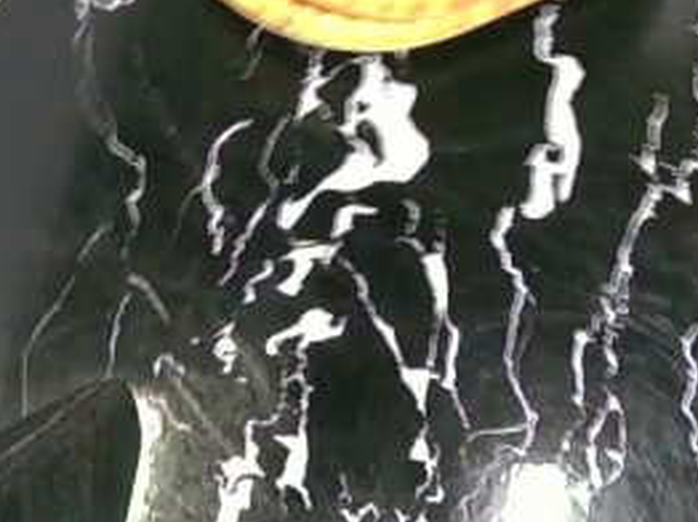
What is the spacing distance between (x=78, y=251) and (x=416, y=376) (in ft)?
0.343

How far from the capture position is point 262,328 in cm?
30.8

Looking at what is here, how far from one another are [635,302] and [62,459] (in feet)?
0.732

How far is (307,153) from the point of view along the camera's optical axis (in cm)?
31.5

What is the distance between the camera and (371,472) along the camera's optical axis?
303 mm

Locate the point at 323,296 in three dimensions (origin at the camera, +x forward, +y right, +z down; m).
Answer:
(0.310, -0.007, 0.011)

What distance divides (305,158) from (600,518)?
139 millimetres

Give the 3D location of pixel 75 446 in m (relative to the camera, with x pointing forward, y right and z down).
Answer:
(0.127, -0.032, 0.022)

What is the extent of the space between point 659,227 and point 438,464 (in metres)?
0.099

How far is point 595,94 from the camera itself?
319mm

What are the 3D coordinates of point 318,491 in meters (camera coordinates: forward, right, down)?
(0.302, -0.008, 0.067)

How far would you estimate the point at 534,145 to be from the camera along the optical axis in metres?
0.317

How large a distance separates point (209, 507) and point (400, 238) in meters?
0.096

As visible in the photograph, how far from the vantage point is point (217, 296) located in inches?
12.17

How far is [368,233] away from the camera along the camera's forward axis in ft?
1.024

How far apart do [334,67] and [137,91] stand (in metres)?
0.059

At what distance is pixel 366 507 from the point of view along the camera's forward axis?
302 millimetres

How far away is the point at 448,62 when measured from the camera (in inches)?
12.59
